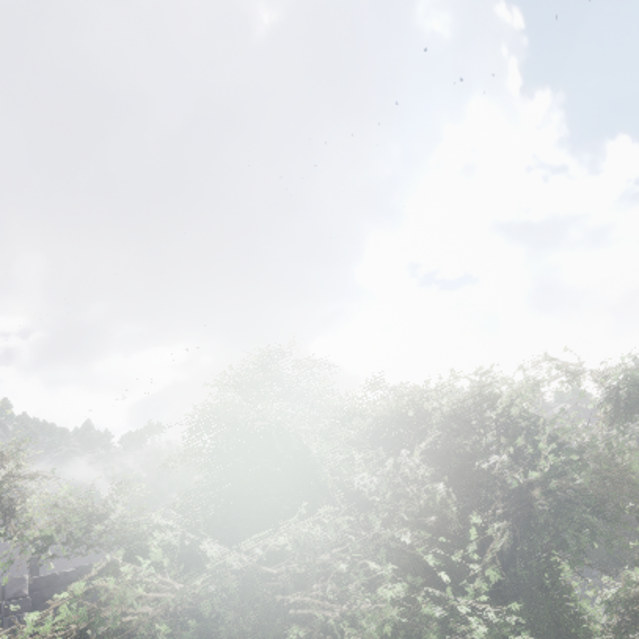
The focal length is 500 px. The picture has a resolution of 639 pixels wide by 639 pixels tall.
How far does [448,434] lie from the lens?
18.7ft

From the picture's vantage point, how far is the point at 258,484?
431 centimetres

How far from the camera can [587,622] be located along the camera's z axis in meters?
3.95

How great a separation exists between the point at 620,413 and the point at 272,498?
9.11 feet

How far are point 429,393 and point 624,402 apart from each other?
3.60 meters

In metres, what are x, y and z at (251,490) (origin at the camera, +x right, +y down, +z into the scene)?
(-0.57, 1.52, 4.32)

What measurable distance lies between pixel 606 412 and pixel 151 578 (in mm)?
3570

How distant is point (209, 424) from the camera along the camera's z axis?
472 cm

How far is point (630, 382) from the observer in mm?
3775

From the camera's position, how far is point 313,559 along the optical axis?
2.35 m

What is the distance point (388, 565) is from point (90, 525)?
2.87 metres

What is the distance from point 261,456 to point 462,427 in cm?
240

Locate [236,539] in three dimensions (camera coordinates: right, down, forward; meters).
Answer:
(-0.67, 1.84, 4.06)

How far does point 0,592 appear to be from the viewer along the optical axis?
549 inches

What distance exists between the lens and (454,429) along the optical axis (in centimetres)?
550

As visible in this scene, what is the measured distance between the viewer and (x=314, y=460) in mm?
4849

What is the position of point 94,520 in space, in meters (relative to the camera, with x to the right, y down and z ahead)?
(-2.05, 1.89, 4.64)
